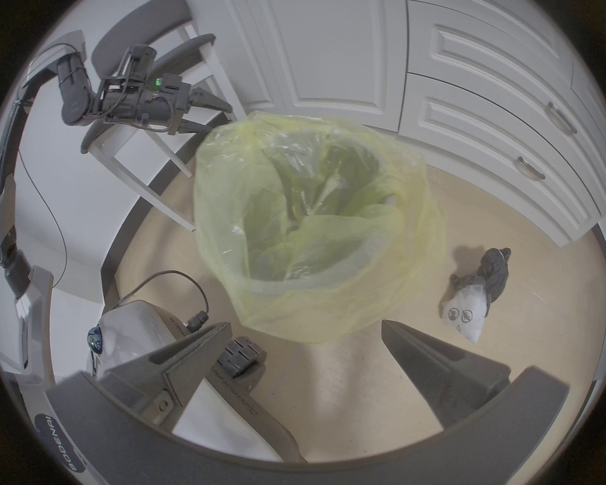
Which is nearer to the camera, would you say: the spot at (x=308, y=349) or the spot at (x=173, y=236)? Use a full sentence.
The spot at (x=308, y=349) and the spot at (x=173, y=236) differ in depth, and the closer of them is the spot at (x=308, y=349).
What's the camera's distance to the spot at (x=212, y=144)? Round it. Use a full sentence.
From the viewpoint of this photo, the spot at (x=212, y=144) is 18 cm away.
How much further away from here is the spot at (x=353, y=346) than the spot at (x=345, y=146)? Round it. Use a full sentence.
With the spot at (x=345, y=146) set to zero depth, the spot at (x=353, y=346) sits at 10 cm.
